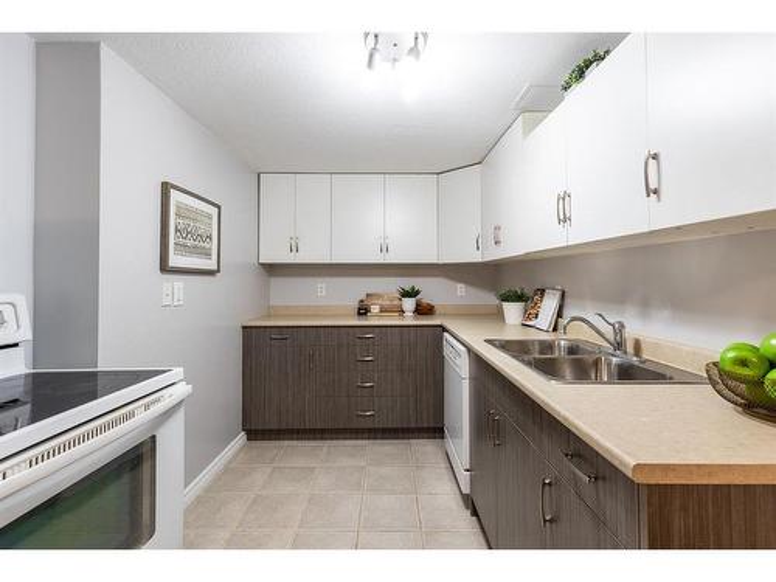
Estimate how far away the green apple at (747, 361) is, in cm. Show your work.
Edges: (717, 362), (769, 362)
Physical size: about 10.4 cm
Apparent size = 769 - 717 = 52 px
Focal length: about 410 px
Distance from the camera = focal length * physical size / apparent size = 410 * 10.4 / 52 = 82.0 cm
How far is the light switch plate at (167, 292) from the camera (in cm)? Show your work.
Edges: (167, 281), (167, 307)
Physical size: about 12.4 cm
Apparent size = 307 - 281 = 26 px
Distance from the camera = focal length * physical size / apparent size = 410 * 12.4 / 26 = 195.5 cm
